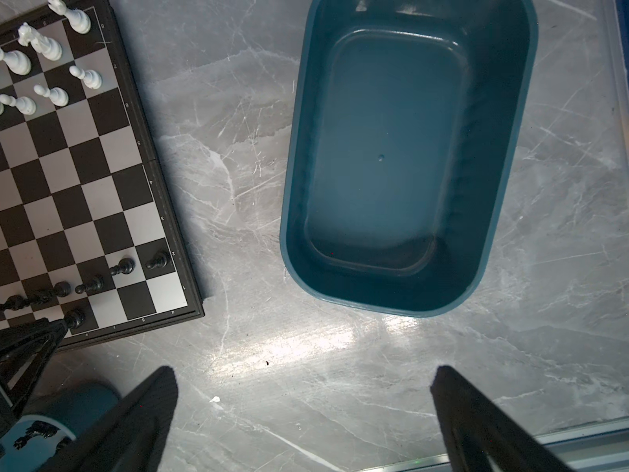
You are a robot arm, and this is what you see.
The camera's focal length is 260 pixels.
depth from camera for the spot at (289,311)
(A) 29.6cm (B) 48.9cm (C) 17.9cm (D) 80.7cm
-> A
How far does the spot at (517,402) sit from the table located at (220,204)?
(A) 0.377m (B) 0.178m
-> A
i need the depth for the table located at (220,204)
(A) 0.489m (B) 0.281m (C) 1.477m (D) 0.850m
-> B
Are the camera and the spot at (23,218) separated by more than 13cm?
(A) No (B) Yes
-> B
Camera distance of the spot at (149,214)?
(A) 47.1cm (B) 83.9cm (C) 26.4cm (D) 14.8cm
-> C
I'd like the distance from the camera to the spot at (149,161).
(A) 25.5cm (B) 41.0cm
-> A
